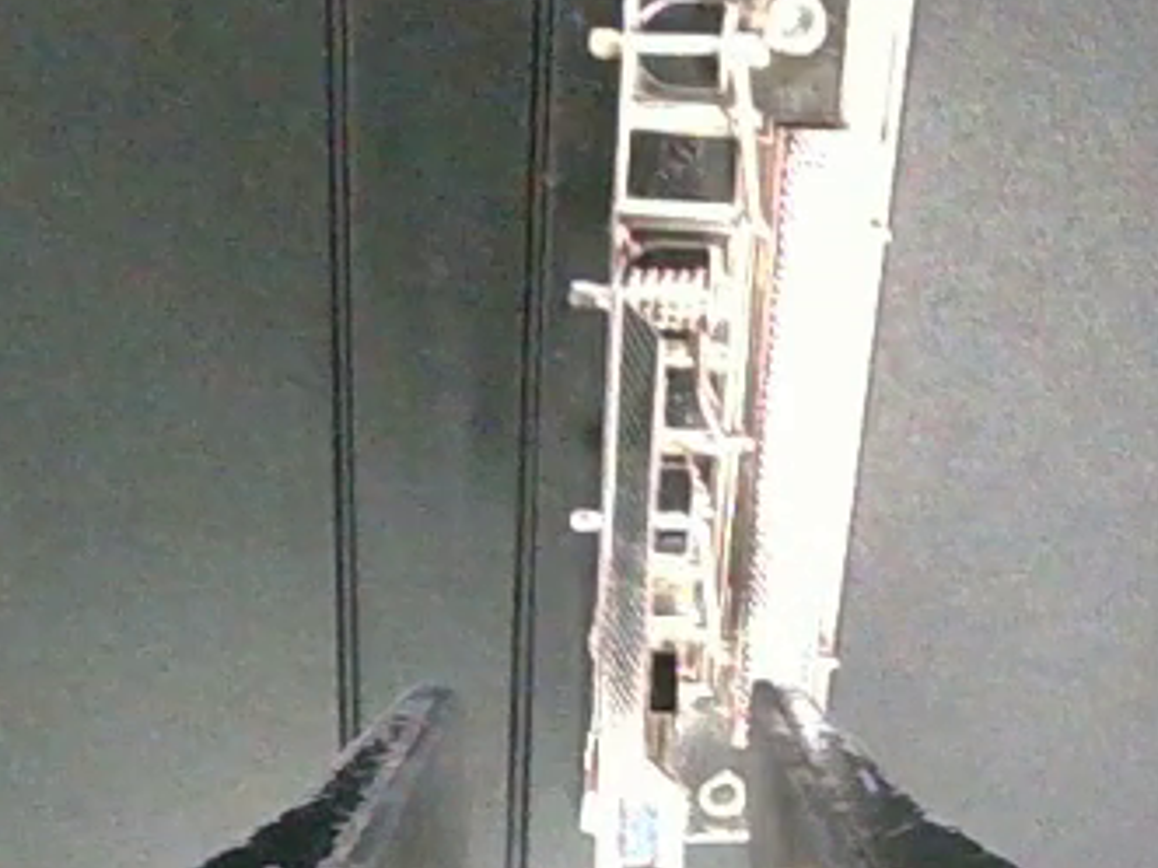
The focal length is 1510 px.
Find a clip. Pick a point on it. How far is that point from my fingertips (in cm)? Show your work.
Where the fingertips would meet: at (605, 712), depth ≈ 14.9 cm
Clip: at (743, 323), depth ≈ 16.0 cm
Ahead = object depth - fingertip depth = 16.0 - 14.9 = 1.1 cm
Right of the fingertips ≈ 1.5 cm
Down from the fingertips ≈ -4.0 cm
Total distance = √(ahead² + right² + down²) = √(1.1² + 1.5² + (-4.0)²) = 4.4 cm
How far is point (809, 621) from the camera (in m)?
0.173
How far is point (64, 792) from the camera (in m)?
0.182
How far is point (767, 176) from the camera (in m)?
0.155
